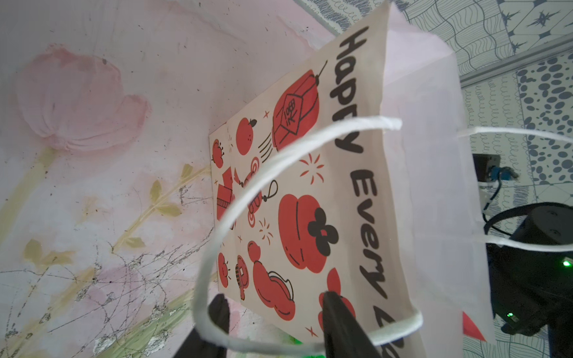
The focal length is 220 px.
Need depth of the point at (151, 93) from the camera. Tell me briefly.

Depth: 10.8 in.

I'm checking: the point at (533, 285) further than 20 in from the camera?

No.

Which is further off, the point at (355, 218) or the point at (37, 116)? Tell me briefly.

I think the point at (37, 116).

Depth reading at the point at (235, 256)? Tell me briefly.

Around 9.9 in.

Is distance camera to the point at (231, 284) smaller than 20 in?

Yes.

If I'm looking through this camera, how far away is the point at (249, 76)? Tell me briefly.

The point at (249, 76) sits about 14.9 in away.

